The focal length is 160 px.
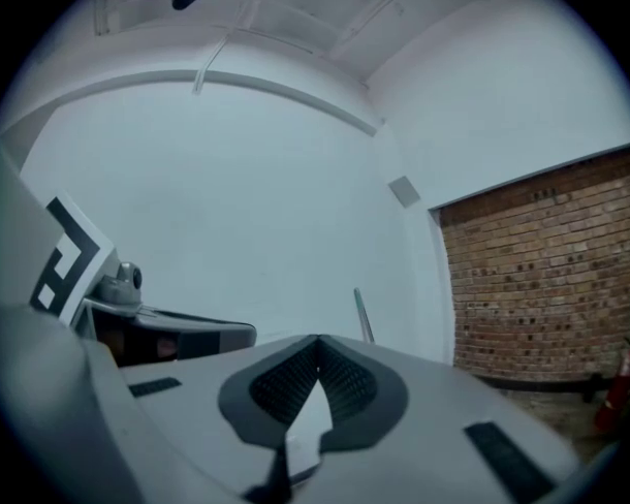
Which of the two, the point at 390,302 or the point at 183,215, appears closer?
the point at 183,215

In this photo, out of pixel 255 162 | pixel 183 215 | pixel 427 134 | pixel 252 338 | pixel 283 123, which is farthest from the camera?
pixel 427 134

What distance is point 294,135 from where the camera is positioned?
655mm

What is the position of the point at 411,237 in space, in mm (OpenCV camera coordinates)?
(686, -109, 996)

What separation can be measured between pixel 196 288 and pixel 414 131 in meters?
1.53

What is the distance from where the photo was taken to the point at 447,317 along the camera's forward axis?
33.61 inches

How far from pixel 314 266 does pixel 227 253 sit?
0.31m

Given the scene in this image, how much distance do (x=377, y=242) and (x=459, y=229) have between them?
2.223 ft

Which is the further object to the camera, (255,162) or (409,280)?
(409,280)

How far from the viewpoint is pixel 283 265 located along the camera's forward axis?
533 millimetres

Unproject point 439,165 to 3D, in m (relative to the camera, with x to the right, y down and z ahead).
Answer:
(0.802, -0.566, 0.768)

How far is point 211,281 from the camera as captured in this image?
16.18 inches

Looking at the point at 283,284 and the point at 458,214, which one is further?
the point at 458,214

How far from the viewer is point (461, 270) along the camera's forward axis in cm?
83.8

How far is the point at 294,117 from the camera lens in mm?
680

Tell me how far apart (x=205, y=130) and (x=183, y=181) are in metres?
0.25

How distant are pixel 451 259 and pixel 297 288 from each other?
3.634ft

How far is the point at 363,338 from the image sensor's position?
644 millimetres

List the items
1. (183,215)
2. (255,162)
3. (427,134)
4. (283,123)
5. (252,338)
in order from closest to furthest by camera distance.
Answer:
(252,338) < (183,215) < (255,162) < (283,123) < (427,134)

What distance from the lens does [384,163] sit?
0.98 m

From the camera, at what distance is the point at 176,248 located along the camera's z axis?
374mm

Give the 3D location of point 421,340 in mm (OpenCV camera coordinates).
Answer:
(754, 627, 878)

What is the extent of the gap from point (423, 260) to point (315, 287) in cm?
81.9
